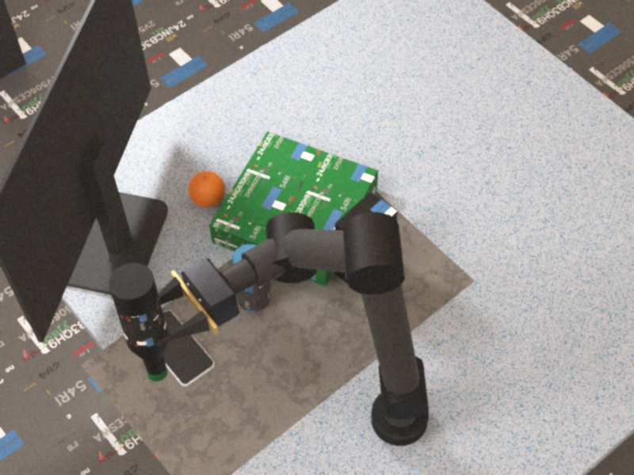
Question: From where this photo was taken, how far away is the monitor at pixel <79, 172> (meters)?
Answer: 1.80

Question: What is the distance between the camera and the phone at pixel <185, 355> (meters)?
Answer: 1.89

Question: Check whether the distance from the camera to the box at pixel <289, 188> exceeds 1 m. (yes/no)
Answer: yes

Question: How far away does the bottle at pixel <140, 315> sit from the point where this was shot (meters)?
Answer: 1.44

